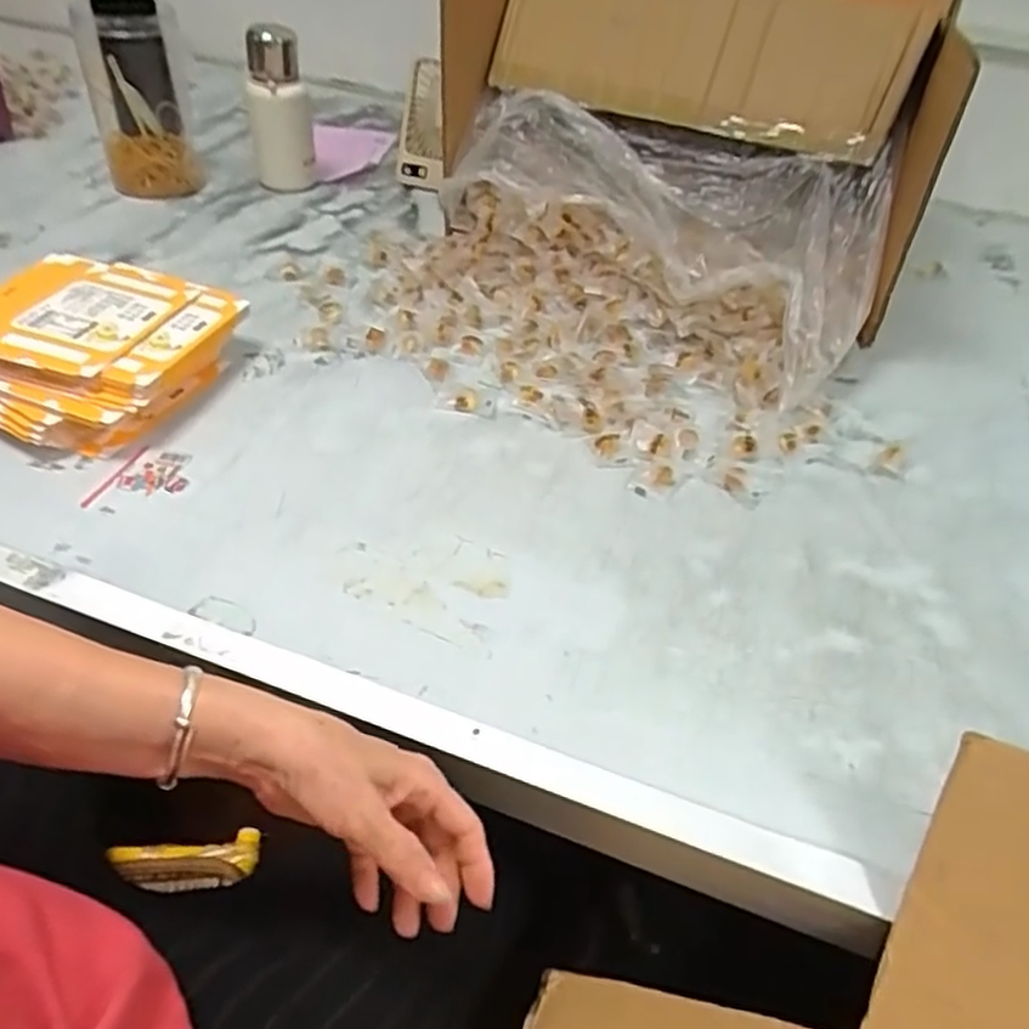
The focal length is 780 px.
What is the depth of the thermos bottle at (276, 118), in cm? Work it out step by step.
Edges: (266, 23), (291, 192)
Actual span ≈ 21.9 cm
Apparent span = √((291 - 266)² + (192 - 23)²) = 171 px
Depth = focal length × actual span / apparent span = 780 × 21.9 / 171 = 99.9 cm
